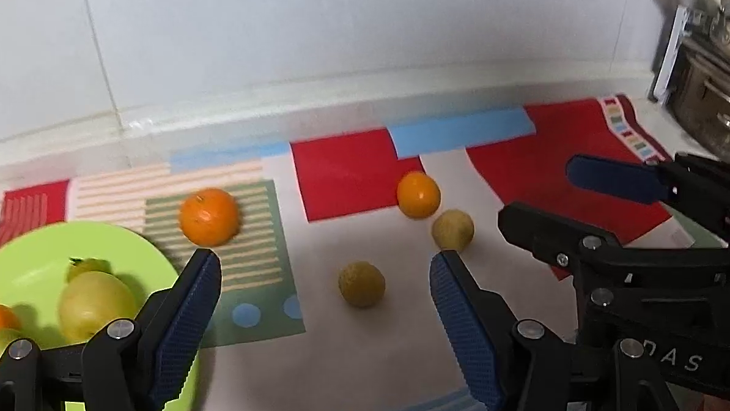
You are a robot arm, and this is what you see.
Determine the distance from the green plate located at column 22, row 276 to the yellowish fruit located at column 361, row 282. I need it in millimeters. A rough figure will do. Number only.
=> 247
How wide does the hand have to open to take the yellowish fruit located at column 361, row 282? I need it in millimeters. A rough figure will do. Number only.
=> 26
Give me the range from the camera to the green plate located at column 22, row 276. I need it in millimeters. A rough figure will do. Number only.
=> 202
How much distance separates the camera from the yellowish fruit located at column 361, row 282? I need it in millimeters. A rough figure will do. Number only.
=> 203
